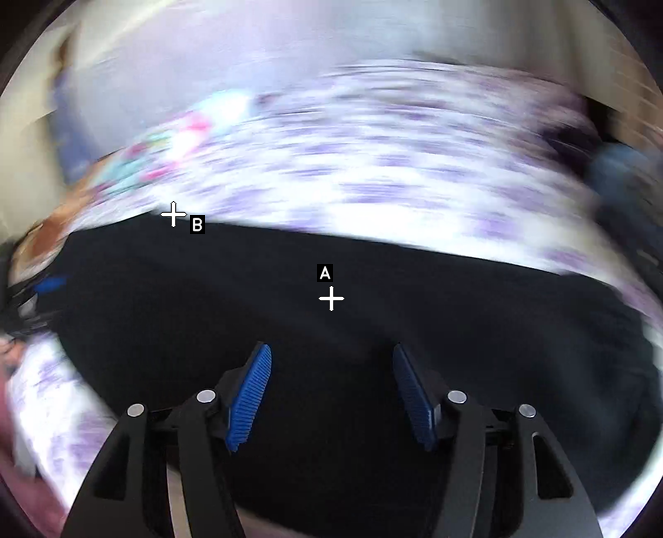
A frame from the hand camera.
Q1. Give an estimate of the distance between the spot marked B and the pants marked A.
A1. 27.8 cm.

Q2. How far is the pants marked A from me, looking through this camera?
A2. 14.2 cm.

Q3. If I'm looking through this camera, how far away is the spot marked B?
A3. 28.8 cm.

